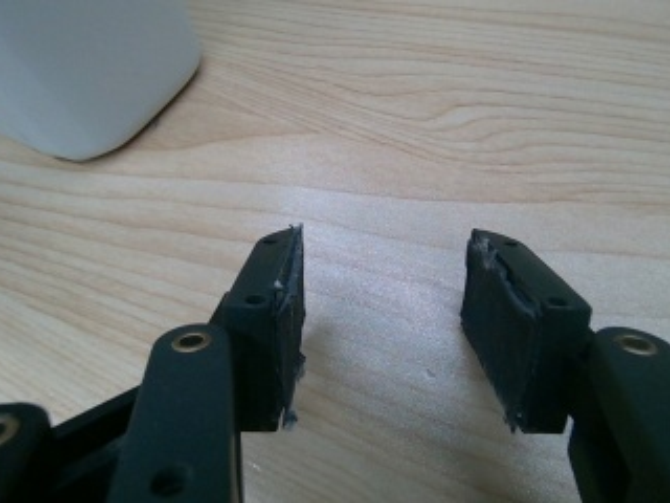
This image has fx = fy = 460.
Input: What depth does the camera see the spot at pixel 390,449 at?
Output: 10 cm
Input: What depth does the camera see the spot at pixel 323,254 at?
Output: 12 cm
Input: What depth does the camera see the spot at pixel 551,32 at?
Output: 16 cm
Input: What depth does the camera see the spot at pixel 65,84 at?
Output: 13 cm
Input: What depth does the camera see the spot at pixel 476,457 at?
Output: 9 cm
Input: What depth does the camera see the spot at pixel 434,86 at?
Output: 15 cm
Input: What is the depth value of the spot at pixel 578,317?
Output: 7 cm
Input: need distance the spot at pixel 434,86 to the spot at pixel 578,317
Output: 11 cm
